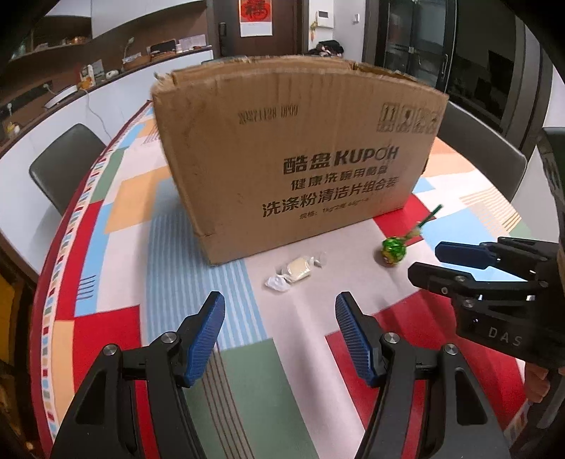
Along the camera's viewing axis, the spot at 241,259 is 19.5 centimetres out.
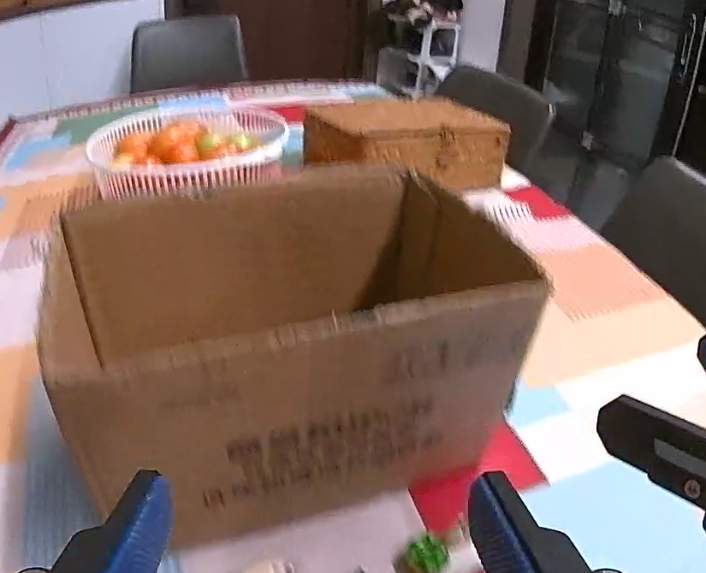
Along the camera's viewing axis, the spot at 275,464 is 23.7 centimetres out.
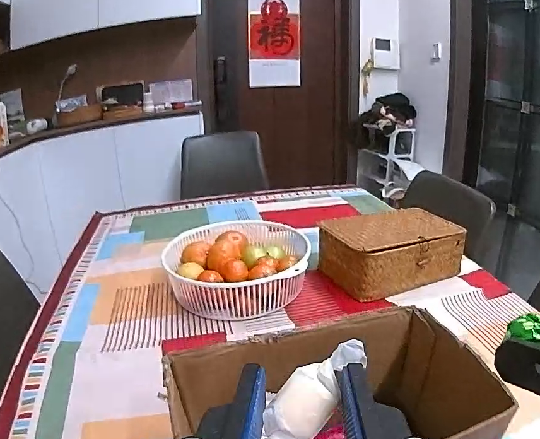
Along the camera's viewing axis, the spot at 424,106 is 211.8 centimetres out.
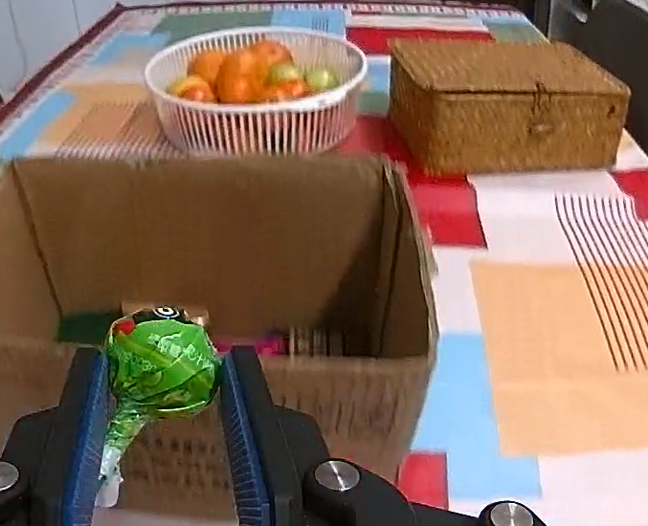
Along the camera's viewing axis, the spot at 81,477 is 7.6 centimetres out.
